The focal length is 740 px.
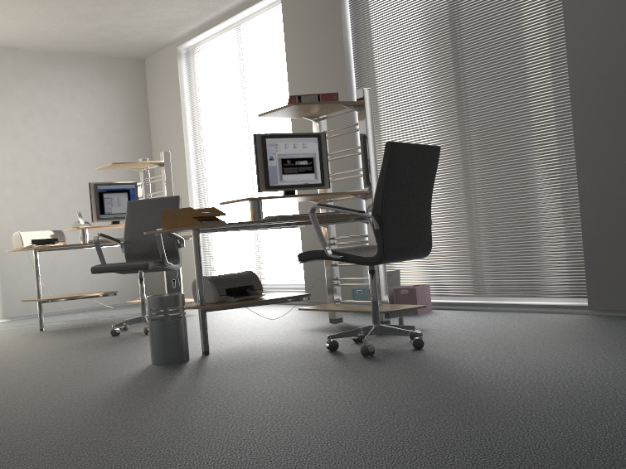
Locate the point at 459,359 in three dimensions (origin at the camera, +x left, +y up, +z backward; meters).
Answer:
(-0.67, -0.57, -3.41)

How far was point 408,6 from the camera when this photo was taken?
573 centimetres

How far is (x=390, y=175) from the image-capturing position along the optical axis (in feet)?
11.8

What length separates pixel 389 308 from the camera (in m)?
4.57

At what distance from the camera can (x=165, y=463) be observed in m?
2.09

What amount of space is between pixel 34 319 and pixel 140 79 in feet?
10.5

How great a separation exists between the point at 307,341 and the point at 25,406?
69.8 inches

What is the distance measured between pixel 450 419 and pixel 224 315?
14.0 ft

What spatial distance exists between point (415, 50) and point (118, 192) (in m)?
3.10

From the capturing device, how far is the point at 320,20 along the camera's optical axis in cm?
642

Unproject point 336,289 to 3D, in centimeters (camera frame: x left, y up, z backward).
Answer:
(-16, -39, -521)

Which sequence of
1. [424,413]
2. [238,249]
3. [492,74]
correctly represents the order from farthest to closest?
1. [238,249]
2. [492,74]
3. [424,413]

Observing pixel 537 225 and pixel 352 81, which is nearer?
pixel 537 225

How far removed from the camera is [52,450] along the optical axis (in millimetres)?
2315

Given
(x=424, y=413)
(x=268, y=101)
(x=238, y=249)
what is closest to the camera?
(x=424, y=413)

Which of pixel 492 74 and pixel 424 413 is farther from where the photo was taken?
pixel 492 74

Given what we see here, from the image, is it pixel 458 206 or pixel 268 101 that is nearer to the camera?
pixel 458 206

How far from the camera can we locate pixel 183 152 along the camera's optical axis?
8.40 m

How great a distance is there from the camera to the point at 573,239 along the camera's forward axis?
4781 millimetres

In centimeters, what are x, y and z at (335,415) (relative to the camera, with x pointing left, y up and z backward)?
(-8, -62, -251)

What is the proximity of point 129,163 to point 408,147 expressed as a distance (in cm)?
388

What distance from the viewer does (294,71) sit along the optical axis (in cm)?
674

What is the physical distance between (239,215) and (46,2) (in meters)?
2.76
